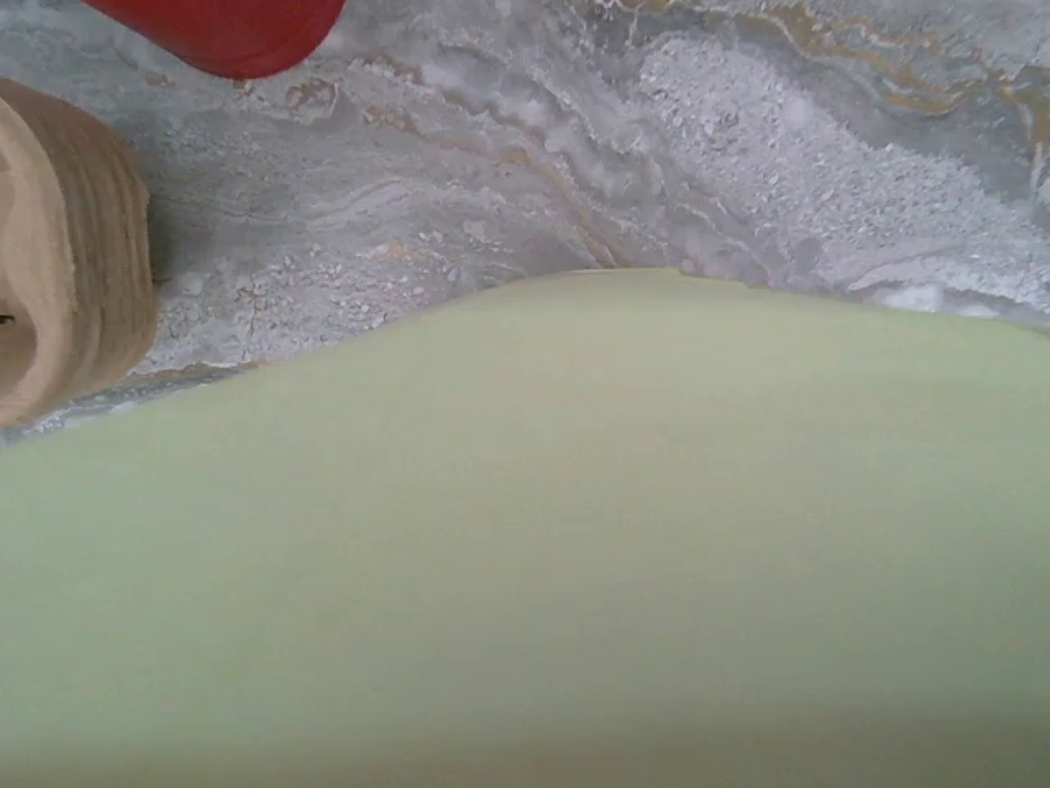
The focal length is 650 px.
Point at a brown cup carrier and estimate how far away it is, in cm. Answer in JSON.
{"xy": [77, 299], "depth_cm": 19.0}
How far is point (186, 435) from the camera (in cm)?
14.9
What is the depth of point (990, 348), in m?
0.155
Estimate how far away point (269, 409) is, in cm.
15.1
